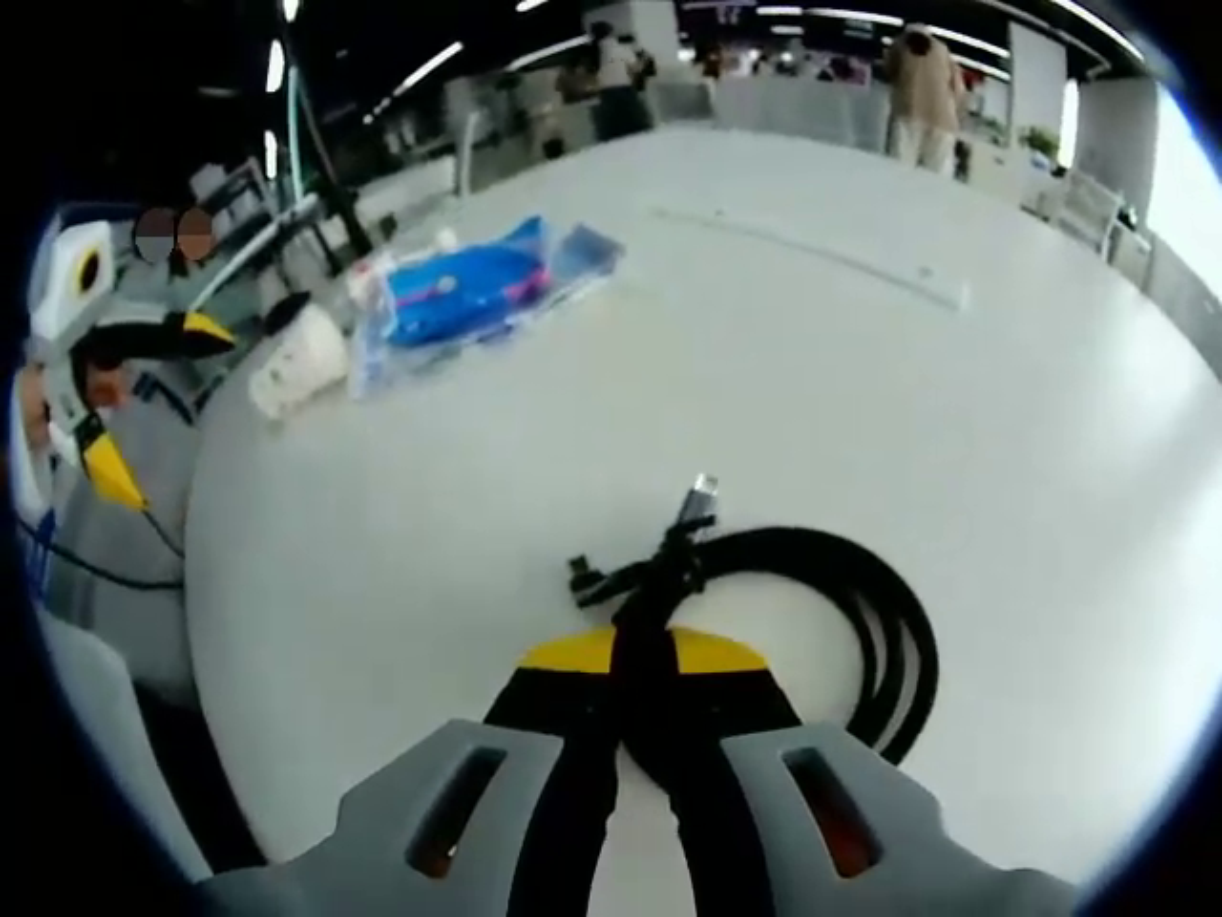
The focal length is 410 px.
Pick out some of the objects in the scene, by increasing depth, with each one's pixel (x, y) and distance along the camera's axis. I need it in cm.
white paper cup: [312, 356], 22.3 cm
blue plastic package: [468, 291], 26.1 cm

